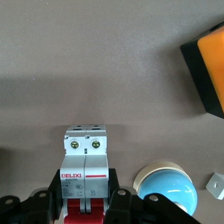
> Let me check the distance from the circuit breaker at (x=86, y=156) to point (x=46, y=154). In cm, please.
Roughly 6.8 centimetres.
> Could you estimate how far the circuit breaker at (x=86, y=156) is from the camera? In cm, please.
Roughly 14.8 centimetres.
> What's the camera depth reading for point (x=158, y=103)? In cm, please.
Roughly 19.0 centimetres.
> What's the range from the camera to point (x=46, y=154)? In cm, please.
Roughly 19.2 centimetres.
> quick q: point (x=178, y=132) farther from cam than point (x=82, y=199)?
Yes.
> At what distance from the camera does point (x=81, y=64) appear? In cm, please.
Roughly 17.5 centimetres.
